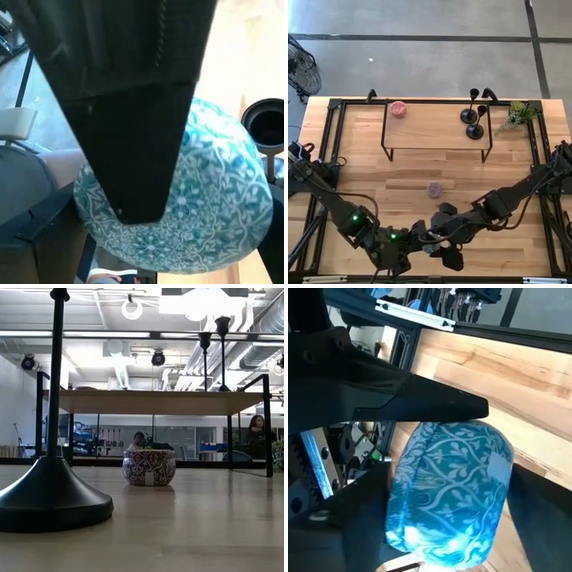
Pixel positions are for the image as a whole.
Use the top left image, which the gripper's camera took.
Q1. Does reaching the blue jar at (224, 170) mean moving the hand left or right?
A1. That's right.

